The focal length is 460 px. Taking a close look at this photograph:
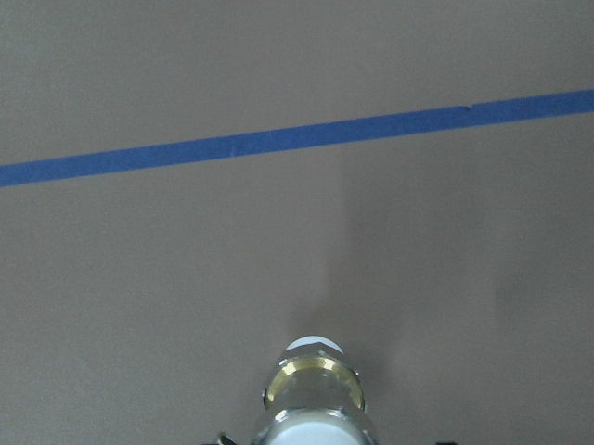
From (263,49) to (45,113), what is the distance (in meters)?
0.111

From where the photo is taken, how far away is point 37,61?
0.718 ft

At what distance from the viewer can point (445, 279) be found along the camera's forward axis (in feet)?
0.729

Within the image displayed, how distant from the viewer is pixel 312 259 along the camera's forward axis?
8.76 inches

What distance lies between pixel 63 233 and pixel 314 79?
0.145 m

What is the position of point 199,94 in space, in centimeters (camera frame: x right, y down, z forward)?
(-6.5, -6.2, 21.9)

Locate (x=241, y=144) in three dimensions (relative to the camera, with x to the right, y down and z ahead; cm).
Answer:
(-4.5, -3.8, 21.9)

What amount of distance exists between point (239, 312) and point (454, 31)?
0.171m

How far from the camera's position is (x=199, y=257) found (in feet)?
0.731

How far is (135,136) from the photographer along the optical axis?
8.67 inches

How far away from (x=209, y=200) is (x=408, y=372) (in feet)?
0.425

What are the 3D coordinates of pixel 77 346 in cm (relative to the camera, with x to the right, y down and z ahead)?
(-12.9, 6.2, 22.6)

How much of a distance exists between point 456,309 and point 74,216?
7.60 inches

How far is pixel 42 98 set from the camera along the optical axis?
22.0cm

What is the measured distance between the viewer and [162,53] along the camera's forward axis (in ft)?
0.715

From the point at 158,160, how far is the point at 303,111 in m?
0.074

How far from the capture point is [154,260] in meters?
0.223

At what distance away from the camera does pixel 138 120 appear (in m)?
0.220
